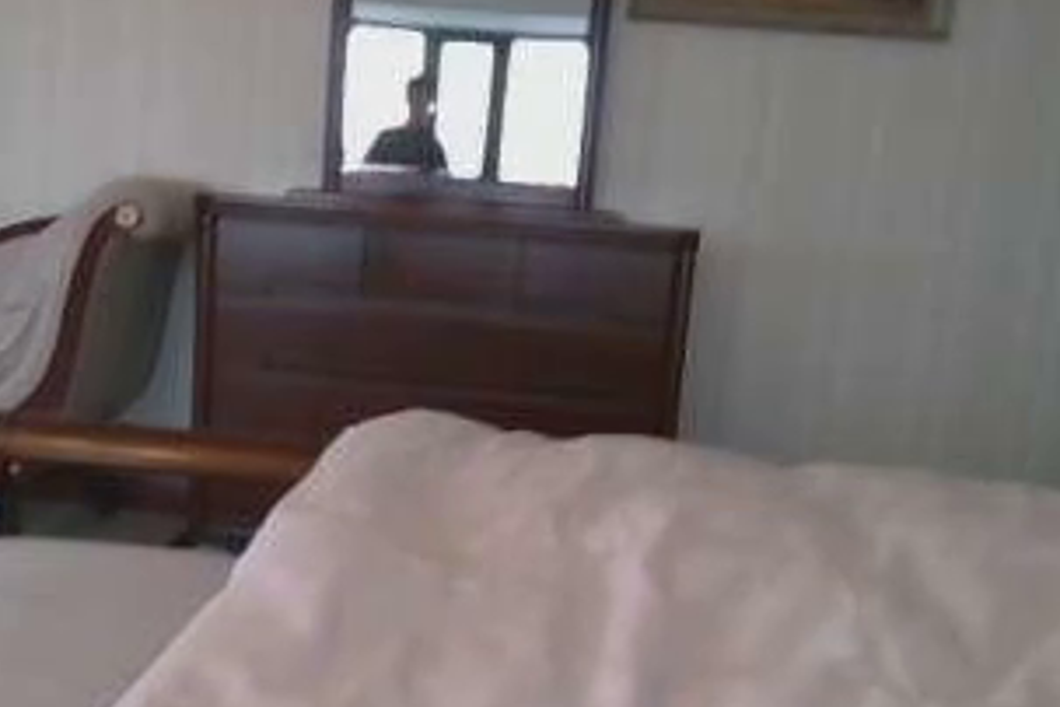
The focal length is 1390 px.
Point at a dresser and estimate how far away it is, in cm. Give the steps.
Pixel: (344, 309)
Endpoints: (200, 315), (682, 334)
Apparent span = √((682 - 200)² + (334 - 315)²) = 482 px
Actual span ≈ 112.4 cm
Distance from the camera = focal length × actual span / apparent span = 1390 × 112.4 / 482 = 324.1 cm
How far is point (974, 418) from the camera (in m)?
3.66
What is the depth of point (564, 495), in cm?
141.3
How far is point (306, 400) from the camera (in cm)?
327.7
